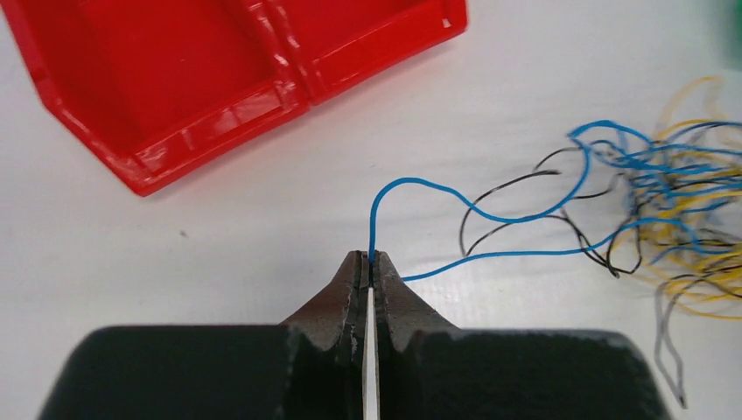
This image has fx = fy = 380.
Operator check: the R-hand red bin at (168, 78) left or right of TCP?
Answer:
left
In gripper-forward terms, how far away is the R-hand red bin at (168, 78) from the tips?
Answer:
approx. 168 millimeters
